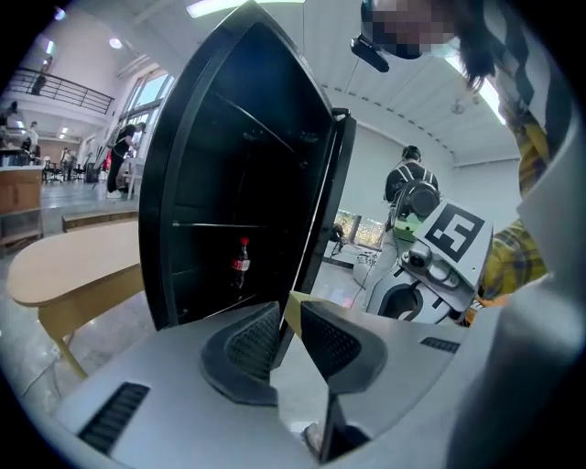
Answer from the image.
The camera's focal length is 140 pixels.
measured depth of the red-capped bottle near x=241, y=265 ... 34.6 centimeters
more remote of the surface at x=195, y=270 and the surface at x=356, y=201 ... the surface at x=356, y=201
the surface at x=409, y=307 z distance from camera ... 14.1 centimeters
depth at the surface at x=320, y=235 ... 35.0 centimeters
the surface at x=321, y=245 camera distance ... 35.8 centimeters
more distant: the surface at x=356, y=250 or the surface at x=294, y=126 ... the surface at x=356, y=250
the red-capped bottle near x=241, y=265 distance from the surface at x=320, y=235 ... 22.1 centimeters
